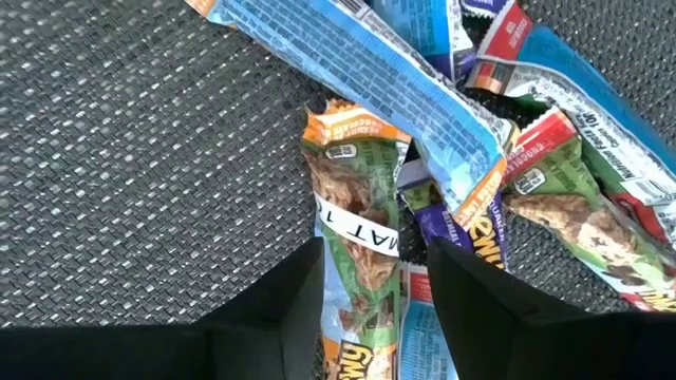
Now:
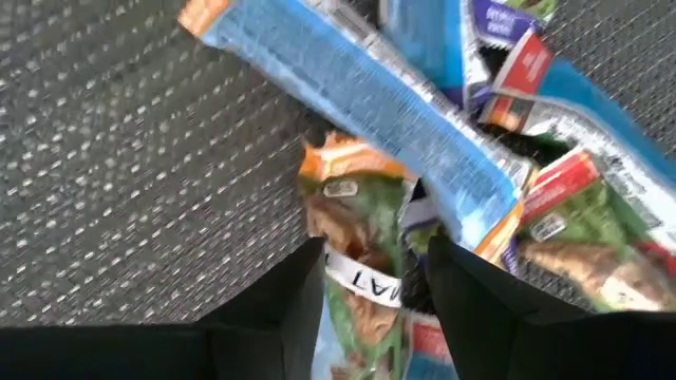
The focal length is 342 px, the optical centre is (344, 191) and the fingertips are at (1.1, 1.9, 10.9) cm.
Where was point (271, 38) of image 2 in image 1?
[272, 13]
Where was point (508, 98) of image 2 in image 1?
[492, 63]
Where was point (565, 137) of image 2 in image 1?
[544, 97]
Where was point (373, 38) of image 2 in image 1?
[366, 9]
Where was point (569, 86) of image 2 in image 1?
[548, 50]
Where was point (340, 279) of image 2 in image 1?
[343, 233]
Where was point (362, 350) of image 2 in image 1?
[366, 295]
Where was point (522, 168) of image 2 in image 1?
[504, 125]
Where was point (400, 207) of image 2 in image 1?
[396, 167]
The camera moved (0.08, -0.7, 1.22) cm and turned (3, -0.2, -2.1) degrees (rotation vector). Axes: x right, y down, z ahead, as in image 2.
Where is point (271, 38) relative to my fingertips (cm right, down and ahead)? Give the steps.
In image 1: (272, 13)
Lens distortion: small
With the camera's turn undone = (272, 13) rotated by (-3, 0.2, 2.1) degrees = (281, 33)
Disparity in x = 281 - 271 = 10 px
Pixels from centre = 281 - 344 = -63 px
Depth = (focal length * move right - pixels from centre * move ahead) / disparity = (342 * 0.08 - (-63) * 1.22) / 10 = (27.36 - (-76.86)) / 10 = 104.22 / 10 = 10.4 cm
Right of the camera = (x - centre x) * depth / focal length = (271 - 344) * 10.4 / 342 = -2.2 cm
Down from the camera = (y - centre y) * depth / focal length = (38 - 191) * 10.4 / 342 = -4.7 cm
From the fingertips = (right, down, depth) - fingertips = (-2.2, -4.7, 10.4) - (1.1, 1.9, 10.9) = (-3.3, -6.6, -0.5) cm
Is that point where the fingertips would close? no
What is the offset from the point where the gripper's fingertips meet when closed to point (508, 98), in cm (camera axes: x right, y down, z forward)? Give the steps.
In image 1: (492, 63)
Lens distortion: small
With the camera's turn undone = (492, 63) rotated by (-3, 0.2, 2.1) degrees = (495, 88)
Disparity in x = 495 - 508 = -13 px
Pixels from centre = 495 - 344 = 151 px
Depth = (focal length * move right - pixels from centre * move ahead) / disparity = (342 * 0.08 - 151 * 1.22) / (-13) = (27.36 - 184.22) / (-13) = -156.86 / (-13) = 12.1 cm
Right of the camera = (x - centre x) * depth / focal length = (508 - 344) * 12.1 / 342 = 5.8 cm
Down from the camera = (y - centre y) * depth / focal length = (98 - 191) * 12.1 / 342 = -3.3 cm
From the fingertips = (right, down, depth) - fingertips = (5.8, -3.3, 12.1) - (1.1, 1.9, 10.9) = (4.7, -5.2, 1.2) cm
Is that point where the fingertips would close? no
